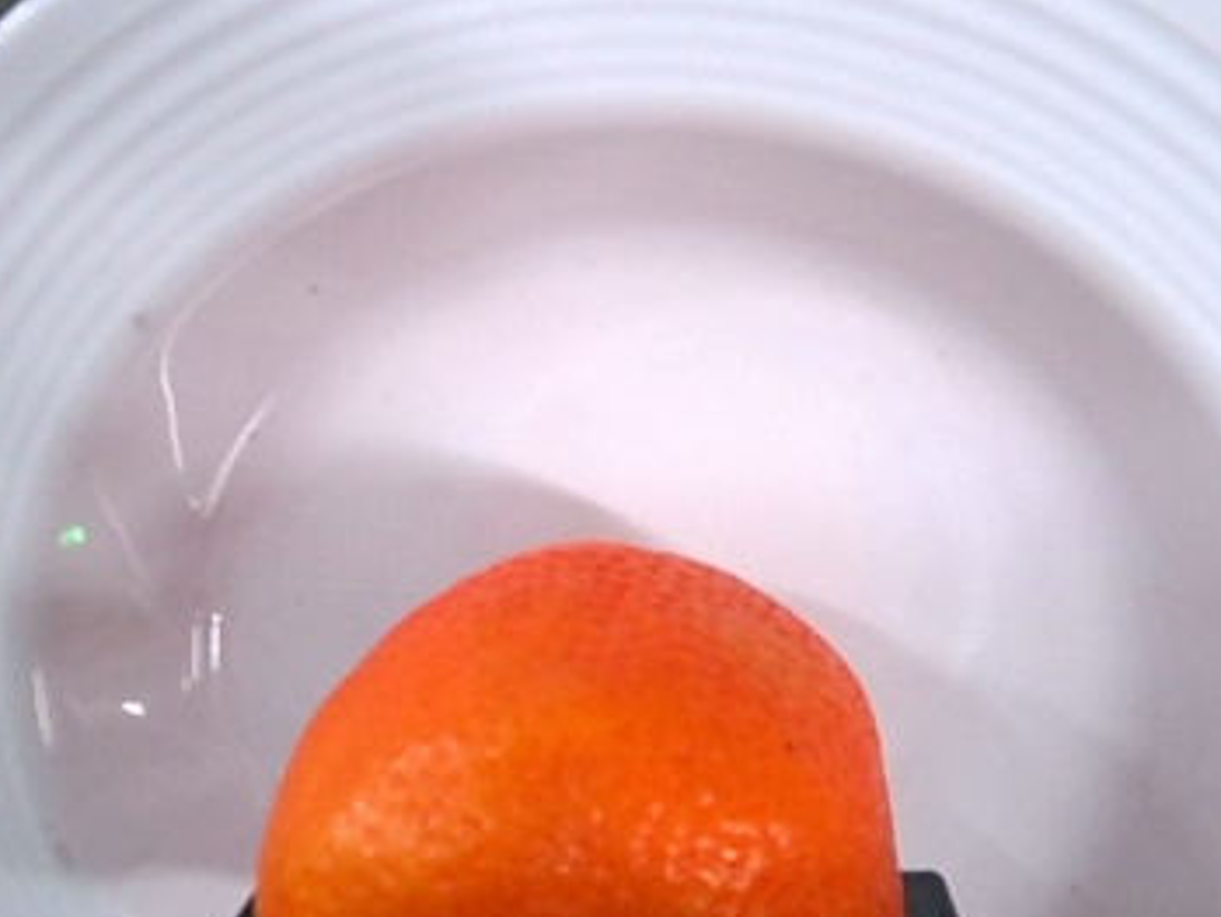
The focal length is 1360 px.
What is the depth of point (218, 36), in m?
0.139
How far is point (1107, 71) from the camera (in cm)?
13.5
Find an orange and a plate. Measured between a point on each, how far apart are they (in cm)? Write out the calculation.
Orange: pixel (584, 901), depth ≈ 11.7 cm
Plate: pixel (776, 186), depth ≈ 15.2 cm
Gap across the image ≈ 7.2 cm
Depth gap = 15.2 − 11.7 = 3.5 cm
Total distance = √(gap across the image² + depth gap²) = √(7.2² + 3.5²) = 8.0 cm
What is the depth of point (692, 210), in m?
0.156
